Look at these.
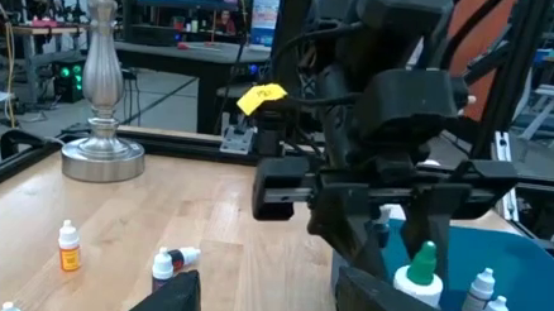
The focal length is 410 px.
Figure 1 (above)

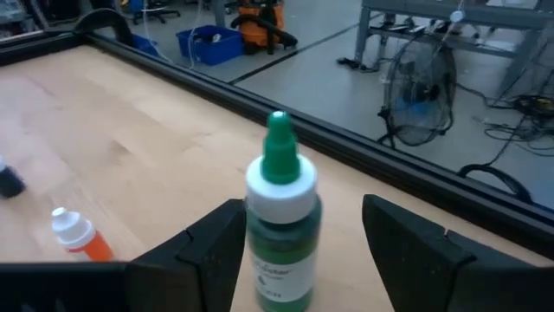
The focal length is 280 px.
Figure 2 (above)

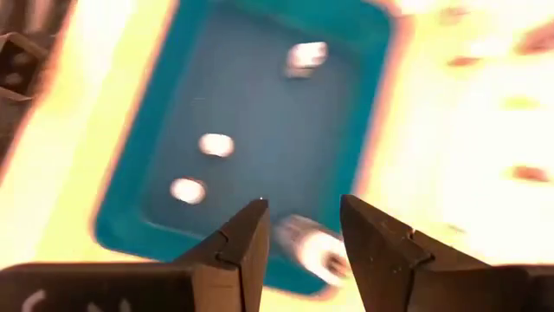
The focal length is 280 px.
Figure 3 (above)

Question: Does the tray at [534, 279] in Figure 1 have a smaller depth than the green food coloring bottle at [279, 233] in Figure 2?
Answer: No.

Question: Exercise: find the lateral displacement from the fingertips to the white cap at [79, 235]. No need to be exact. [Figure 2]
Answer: 5in left.

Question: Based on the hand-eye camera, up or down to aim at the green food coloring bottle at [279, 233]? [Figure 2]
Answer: Down.

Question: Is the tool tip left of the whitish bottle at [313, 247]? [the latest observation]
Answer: Yes.

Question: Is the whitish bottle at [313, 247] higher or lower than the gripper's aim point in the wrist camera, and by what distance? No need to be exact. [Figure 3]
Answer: 3in down.

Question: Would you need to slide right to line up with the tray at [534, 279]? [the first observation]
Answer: Yes.

